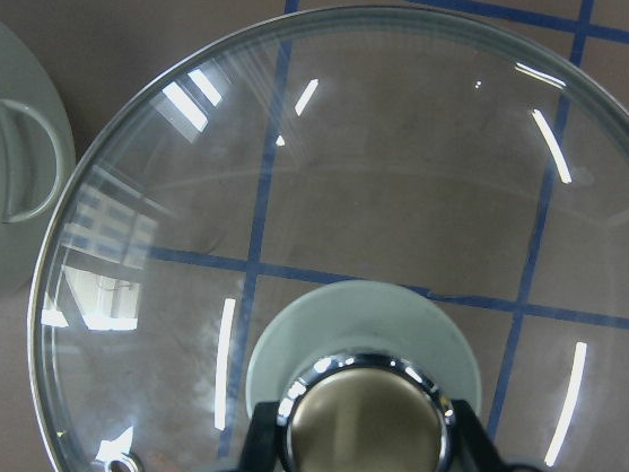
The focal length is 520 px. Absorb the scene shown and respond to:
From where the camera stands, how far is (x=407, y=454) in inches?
5.00

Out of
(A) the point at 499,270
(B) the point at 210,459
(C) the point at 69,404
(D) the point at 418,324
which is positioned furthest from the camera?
(A) the point at 499,270

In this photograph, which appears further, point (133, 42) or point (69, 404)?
point (133, 42)

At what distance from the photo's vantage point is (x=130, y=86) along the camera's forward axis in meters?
0.416

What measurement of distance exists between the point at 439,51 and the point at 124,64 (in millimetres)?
299

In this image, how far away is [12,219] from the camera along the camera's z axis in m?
0.309

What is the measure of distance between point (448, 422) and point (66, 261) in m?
0.148

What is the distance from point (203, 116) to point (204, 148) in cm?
1.5

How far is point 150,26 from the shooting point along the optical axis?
40.9 cm

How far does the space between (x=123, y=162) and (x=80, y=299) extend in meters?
0.056

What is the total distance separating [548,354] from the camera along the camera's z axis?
1.491 feet

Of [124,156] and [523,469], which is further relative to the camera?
[124,156]

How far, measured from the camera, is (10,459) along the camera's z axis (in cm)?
46.3

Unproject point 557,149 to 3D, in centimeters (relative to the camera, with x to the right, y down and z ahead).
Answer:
(9.8, -3.5, 20.9)

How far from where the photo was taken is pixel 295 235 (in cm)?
42.7

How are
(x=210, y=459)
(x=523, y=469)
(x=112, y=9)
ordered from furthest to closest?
1. (x=112, y=9)
2. (x=210, y=459)
3. (x=523, y=469)

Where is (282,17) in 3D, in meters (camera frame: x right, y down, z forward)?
(-0.011, -0.079, 0.188)

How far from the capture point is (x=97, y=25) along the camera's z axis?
408 millimetres

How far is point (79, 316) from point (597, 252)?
0.397 meters

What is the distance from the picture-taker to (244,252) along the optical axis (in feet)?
1.408

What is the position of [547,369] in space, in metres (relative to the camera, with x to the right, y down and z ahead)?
(0.205, 0.118, 0.456)

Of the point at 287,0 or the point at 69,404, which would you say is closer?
the point at 69,404

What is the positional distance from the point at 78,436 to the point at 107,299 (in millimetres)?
52
